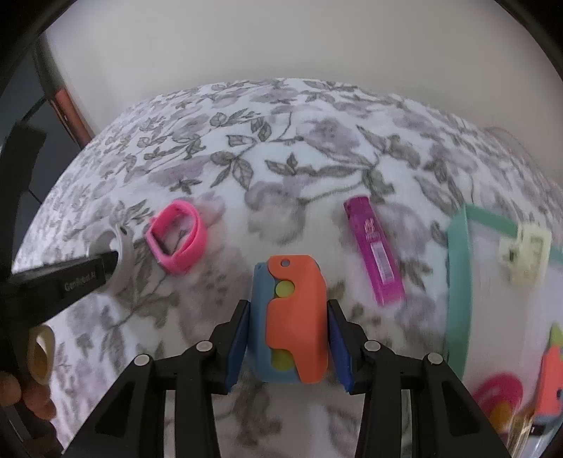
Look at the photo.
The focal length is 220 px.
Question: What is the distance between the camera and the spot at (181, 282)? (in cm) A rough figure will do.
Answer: 15 cm

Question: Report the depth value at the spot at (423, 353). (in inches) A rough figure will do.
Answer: 4 in

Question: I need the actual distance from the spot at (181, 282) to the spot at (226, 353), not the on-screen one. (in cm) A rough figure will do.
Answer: 9 cm

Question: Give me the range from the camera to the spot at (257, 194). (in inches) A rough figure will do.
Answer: 7 in

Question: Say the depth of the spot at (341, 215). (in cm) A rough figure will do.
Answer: 16 cm

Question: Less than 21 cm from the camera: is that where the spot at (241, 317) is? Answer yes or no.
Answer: Yes

